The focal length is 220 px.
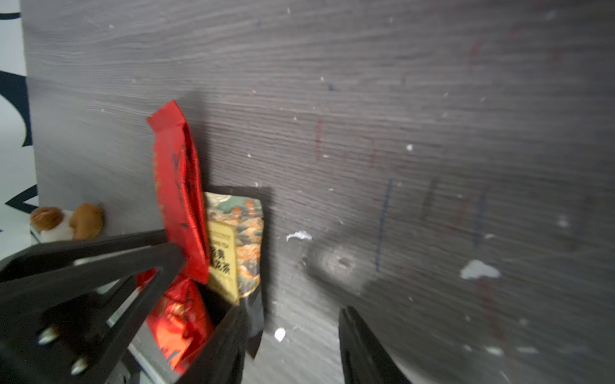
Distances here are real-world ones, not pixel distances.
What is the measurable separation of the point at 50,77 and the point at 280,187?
1.222ft

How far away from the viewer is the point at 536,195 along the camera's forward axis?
6.9 cm

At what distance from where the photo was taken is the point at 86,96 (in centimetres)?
22.5

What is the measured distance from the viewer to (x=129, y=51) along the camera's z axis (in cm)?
17.4

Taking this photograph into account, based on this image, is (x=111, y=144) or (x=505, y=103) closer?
(x=505, y=103)

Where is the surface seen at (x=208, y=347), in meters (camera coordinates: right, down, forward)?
(-0.028, 0.046, 0.068)

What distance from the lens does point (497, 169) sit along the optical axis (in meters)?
0.073

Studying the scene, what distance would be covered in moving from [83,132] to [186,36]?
0.201 metres

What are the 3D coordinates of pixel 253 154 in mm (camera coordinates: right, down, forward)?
(-26, -21, 124)

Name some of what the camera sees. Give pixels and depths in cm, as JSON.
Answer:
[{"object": "tan-and-black tea bag", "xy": [240, 239], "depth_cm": 12.2}]

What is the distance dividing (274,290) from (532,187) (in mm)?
122

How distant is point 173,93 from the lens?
152mm

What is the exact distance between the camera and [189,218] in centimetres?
13.0

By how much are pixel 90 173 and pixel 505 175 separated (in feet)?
1.165

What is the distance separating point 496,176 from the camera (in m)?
0.074

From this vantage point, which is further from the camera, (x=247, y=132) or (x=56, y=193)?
(x=56, y=193)

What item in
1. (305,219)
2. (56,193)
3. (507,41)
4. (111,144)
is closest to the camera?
(507,41)

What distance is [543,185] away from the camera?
2.68 inches
